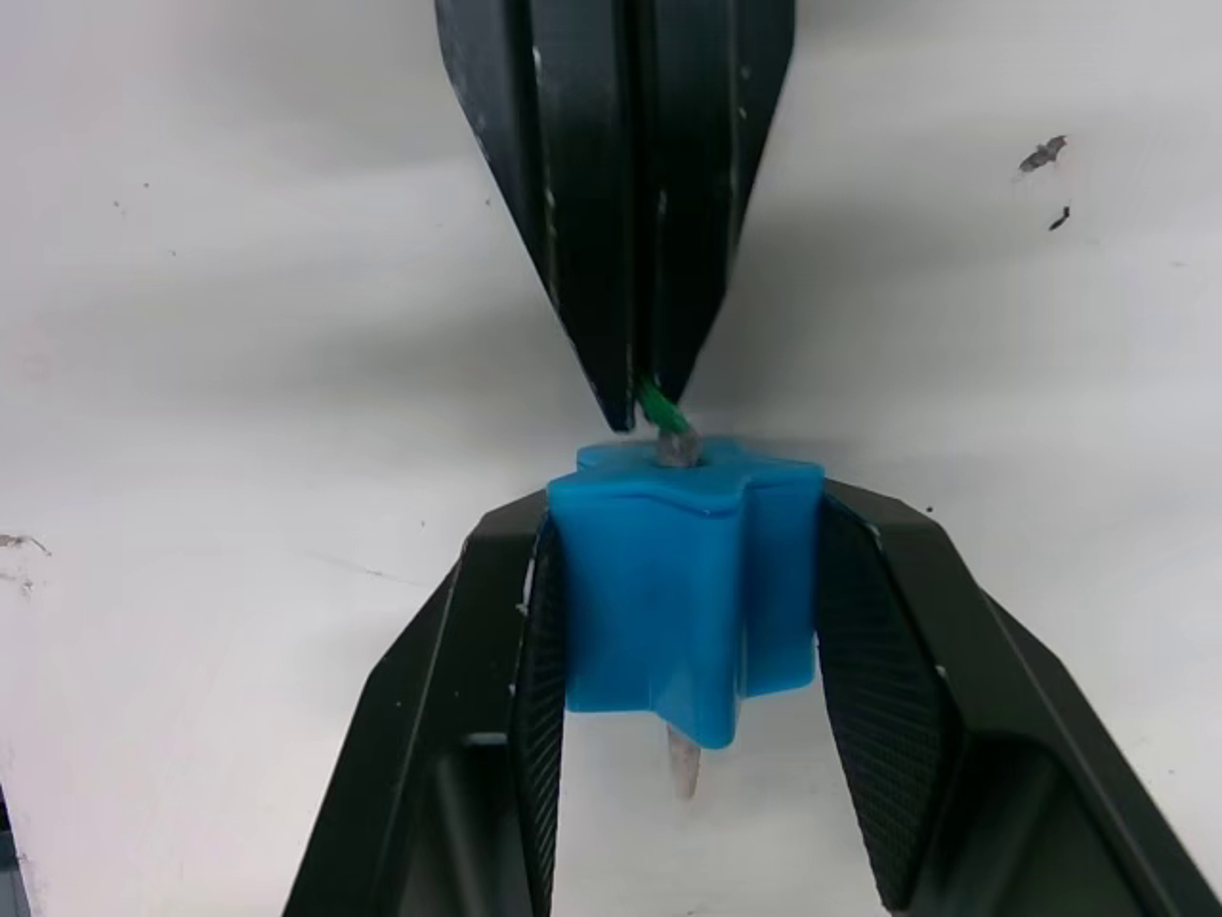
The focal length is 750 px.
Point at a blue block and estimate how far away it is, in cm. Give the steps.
Position in the image: (682, 583)
Opposite edges: (687, 467), (687, 738)
Apparent span = 738 - 467 = 271 px
Physical span ≈ 3.0 cm
Depth = focal length · physical span / apparent span = 750 · 3.0 / 271 = 8.3 cm
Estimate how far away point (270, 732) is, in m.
0.106
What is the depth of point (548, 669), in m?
0.073
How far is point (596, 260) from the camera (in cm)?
7.2
